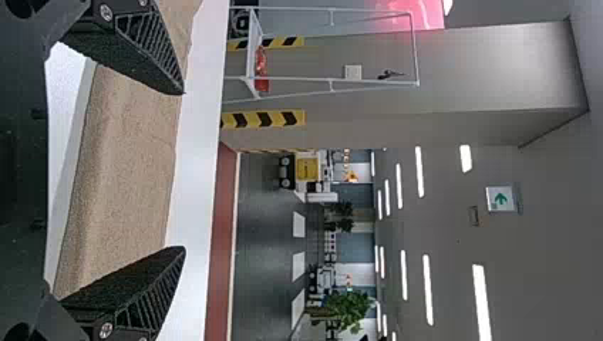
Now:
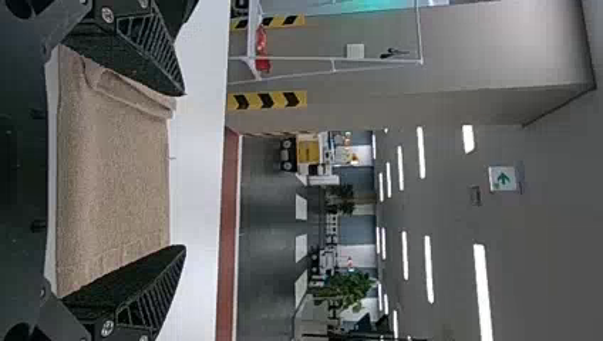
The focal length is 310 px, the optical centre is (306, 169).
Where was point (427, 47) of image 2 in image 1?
[422, 70]
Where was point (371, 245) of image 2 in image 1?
[370, 263]
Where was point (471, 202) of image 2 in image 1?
[470, 222]
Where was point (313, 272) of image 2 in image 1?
[311, 291]
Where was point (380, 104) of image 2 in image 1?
[378, 124]
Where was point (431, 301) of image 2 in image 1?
[431, 323]
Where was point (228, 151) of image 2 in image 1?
[226, 168]
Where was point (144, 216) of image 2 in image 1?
[128, 247]
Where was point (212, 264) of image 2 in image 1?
[201, 292]
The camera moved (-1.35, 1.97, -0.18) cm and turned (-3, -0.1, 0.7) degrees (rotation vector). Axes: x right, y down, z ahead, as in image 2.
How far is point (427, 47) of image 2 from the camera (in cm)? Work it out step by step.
In image 1: (422, 70)
Lens distortion: small
With the camera's turn undone = (422, 70) rotated by (3, 0.1, -0.7) degrees = (423, 50)
Parallax in x = 423 − 427 = -4 px, too small to triangulate
Depth by eye ≈ 218.7 cm
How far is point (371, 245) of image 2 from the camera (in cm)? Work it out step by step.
In image 1: (370, 263)
Lens distortion: small
With the camera's turn undone = (370, 263) rotated by (3, 0.1, -0.7) degrees = (371, 245)
Parallax in x = 371 − 371 = 0 px, too small to triangulate
Depth by eye ≈ 1011.7 cm
